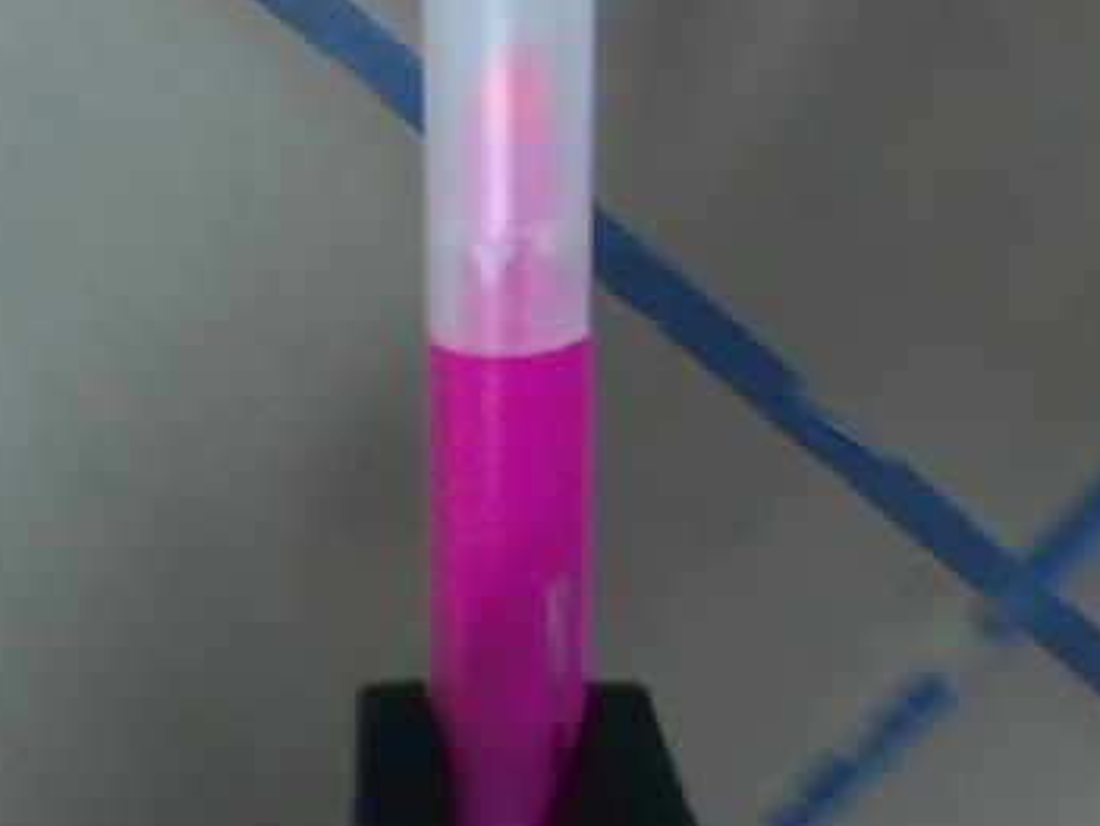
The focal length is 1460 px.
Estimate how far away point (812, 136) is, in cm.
26.0
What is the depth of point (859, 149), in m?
0.261
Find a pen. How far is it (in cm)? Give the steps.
Location: (510, 10)
Opposite edges: (429, 471), (586, 471)
Size in pixels = 586 - 429 = 157 px
Real size ≈ 1.6 cm
Depth = focal length × real size / size in pixels = 1460 × 1.6 / 157 = 14.9 cm
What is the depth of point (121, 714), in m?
0.276
